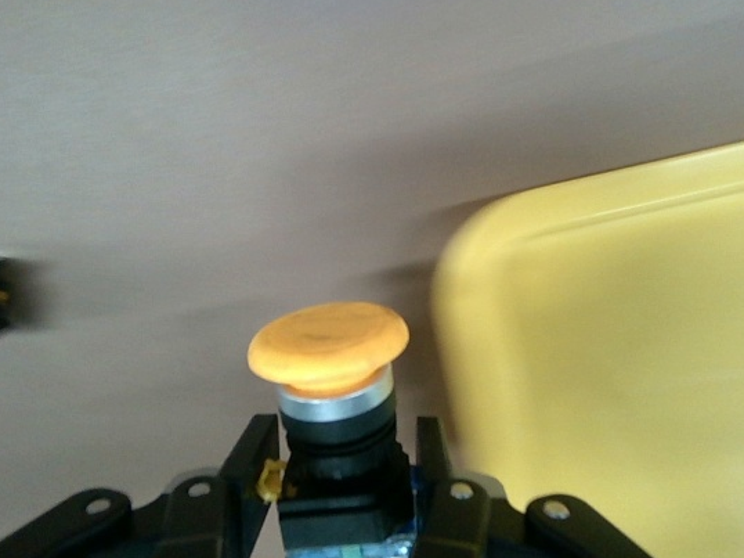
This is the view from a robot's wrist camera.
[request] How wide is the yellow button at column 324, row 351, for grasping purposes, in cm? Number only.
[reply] 3.9
